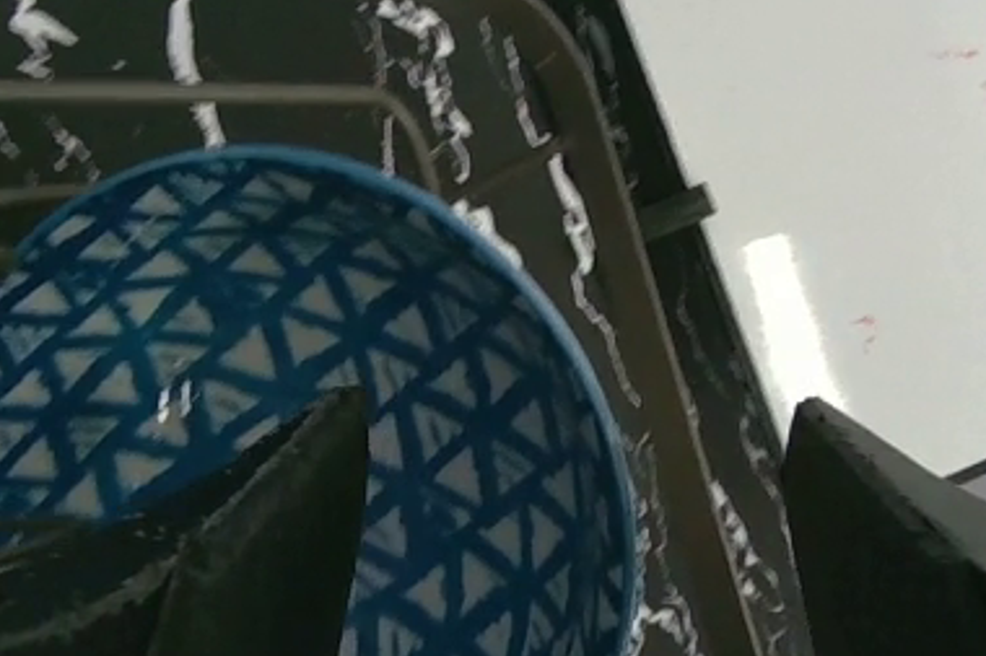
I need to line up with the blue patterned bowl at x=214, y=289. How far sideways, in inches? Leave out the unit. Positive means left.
2.3
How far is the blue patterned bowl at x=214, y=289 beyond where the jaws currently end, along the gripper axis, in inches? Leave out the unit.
1.0
